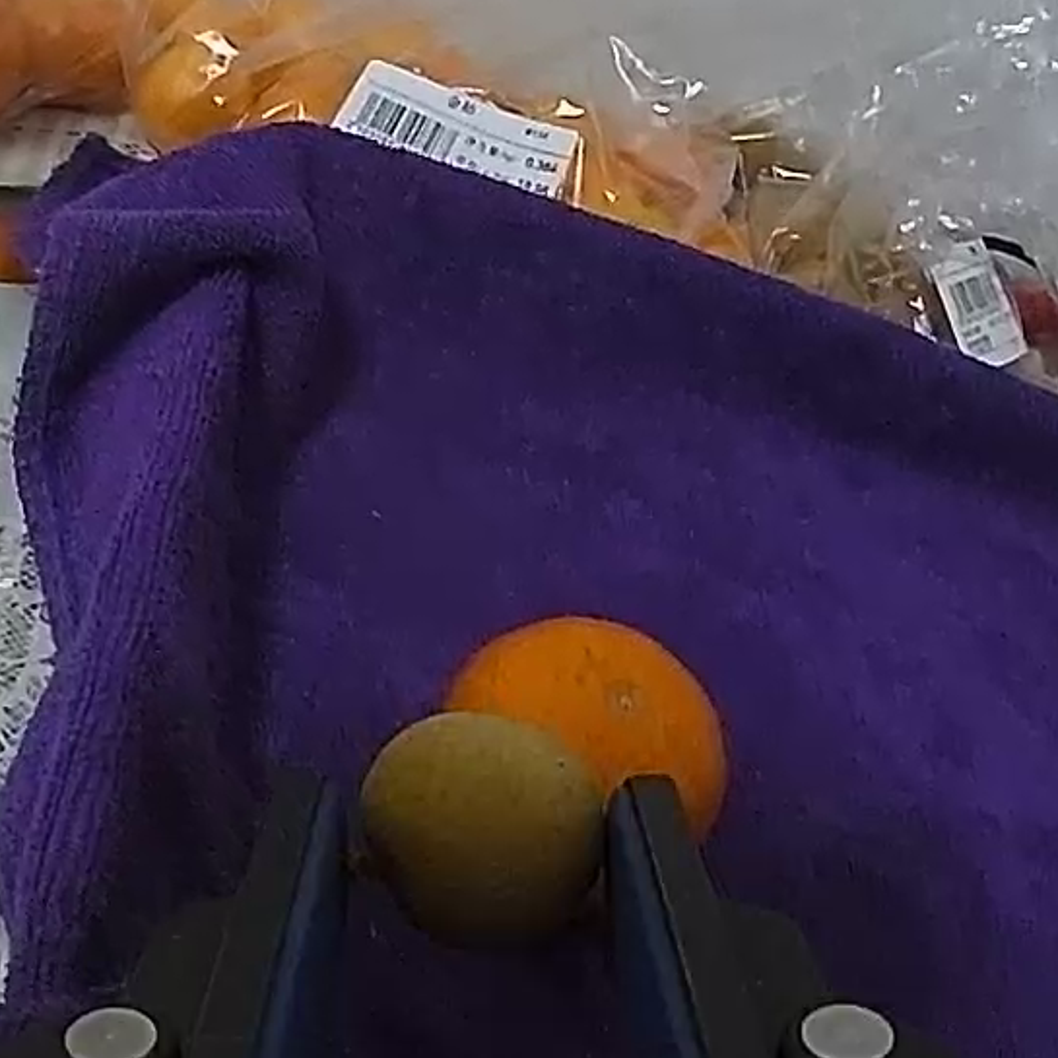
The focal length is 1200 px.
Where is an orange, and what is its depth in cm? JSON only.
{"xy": [606, 692], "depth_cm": 15.7}
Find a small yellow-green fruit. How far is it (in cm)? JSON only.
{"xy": [480, 827], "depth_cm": 11.6}
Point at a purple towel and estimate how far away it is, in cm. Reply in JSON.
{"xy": [785, 519], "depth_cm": 25.4}
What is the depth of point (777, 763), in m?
0.20
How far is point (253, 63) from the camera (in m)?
0.28
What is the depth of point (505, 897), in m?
0.12
